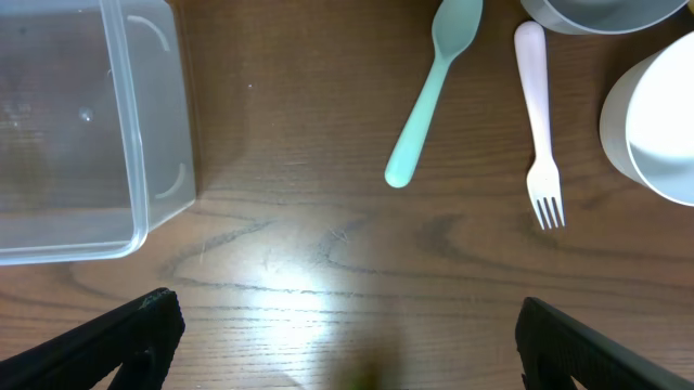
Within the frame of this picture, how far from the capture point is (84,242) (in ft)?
1.002

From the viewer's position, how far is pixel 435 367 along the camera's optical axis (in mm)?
316

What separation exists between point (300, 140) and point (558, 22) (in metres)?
0.202

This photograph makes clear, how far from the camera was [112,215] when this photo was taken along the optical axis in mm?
302

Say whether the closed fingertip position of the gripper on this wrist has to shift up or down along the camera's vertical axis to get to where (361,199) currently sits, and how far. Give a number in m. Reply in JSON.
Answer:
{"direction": "up", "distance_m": 0.030}

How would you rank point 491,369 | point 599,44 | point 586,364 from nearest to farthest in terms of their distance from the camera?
1. point 586,364
2. point 599,44
3. point 491,369

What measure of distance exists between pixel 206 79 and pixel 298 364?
0.261 meters

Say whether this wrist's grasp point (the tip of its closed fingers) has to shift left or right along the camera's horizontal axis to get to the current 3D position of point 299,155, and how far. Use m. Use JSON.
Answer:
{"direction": "left", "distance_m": 0.036}

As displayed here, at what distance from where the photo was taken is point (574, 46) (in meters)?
0.266

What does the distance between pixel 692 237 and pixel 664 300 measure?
0.189 feet

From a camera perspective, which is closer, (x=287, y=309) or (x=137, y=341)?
(x=137, y=341)

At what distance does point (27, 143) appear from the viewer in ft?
0.964

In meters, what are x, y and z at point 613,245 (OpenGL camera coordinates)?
(0.225, -0.043, -0.291)

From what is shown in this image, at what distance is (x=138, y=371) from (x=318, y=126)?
0.225 meters

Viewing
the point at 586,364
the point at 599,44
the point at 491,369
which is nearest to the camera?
the point at 586,364

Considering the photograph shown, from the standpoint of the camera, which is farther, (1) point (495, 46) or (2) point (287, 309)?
(2) point (287, 309)

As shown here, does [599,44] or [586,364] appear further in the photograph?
[599,44]

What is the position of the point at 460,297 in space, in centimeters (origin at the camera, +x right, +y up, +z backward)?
(10.1, -9.0, -30.4)

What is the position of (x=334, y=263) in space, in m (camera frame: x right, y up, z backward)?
(-0.008, -0.060, -0.303)

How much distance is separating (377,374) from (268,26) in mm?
312

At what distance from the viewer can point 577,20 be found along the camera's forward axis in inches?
10.19

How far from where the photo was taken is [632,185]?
28.2cm

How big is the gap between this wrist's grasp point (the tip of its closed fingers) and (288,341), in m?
0.249

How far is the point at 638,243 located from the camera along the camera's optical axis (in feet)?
0.951

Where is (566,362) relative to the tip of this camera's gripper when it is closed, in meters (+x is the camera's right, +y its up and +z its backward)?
(0.048, -0.001, 0.020)

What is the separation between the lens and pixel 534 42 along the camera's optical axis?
0.261 m

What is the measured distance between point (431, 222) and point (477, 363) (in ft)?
0.455
